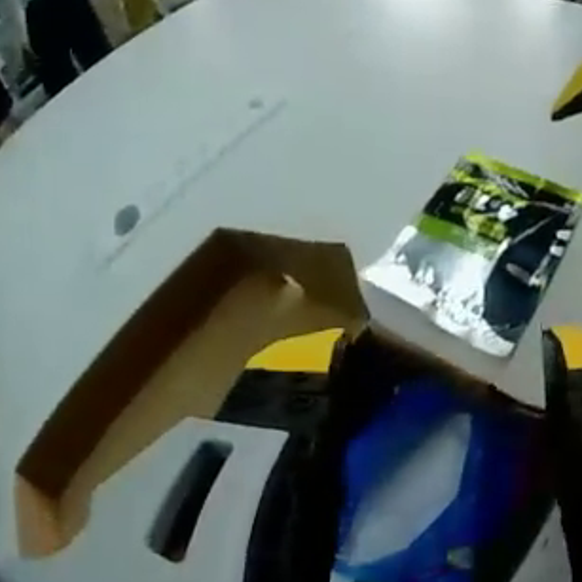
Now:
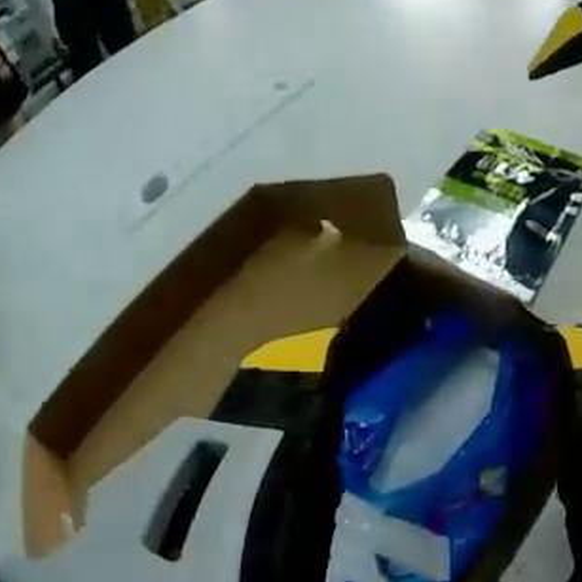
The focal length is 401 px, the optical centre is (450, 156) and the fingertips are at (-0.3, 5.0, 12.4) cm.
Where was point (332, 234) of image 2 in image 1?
[295, 289]
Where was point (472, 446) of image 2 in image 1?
[438, 528]
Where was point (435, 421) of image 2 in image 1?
[402, 497]
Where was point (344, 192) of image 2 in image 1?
[302, 254]
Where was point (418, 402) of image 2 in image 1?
[386, 475]
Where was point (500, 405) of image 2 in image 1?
[467, 492]
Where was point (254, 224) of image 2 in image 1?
[221, 268]
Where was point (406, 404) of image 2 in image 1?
[374, 477]
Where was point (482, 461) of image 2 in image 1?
[448, 541]
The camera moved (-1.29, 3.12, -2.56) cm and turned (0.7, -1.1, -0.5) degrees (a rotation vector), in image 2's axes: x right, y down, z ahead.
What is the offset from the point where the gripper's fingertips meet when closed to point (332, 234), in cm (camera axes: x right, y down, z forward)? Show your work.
Same point in image 1: (295, 289)
Lens distortion: too large to triangulate
Depth by eye ≈ 24.5 cm
Right of the camera ≈ -7.5 cm
Down from the camera ≈ 5.0 cm
From the fingertips = (right, down, depth) - fingertips = (-7.5, 5.0, 24.5) - (-0.3, 5.0, 12.4) = (-7.2, 0.0, 12.1) cm
Between the fingers? no
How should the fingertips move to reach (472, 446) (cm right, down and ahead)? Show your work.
Same point in image 1: (438, 528)
Lens distortion: too large to triangulate
Depth by eye ≈ 13.4 cm
Right of the camera ≈ 0.9 cm
Down from the camera ≈ 12.0 cm
From the fingertips = (right, down, depth) - fingertips = (0.9, 12.0, 13.4) - (-0.3, 5.0, 12.4) = (1.2, 7.0, 1.0) cm
Between the fingers? no
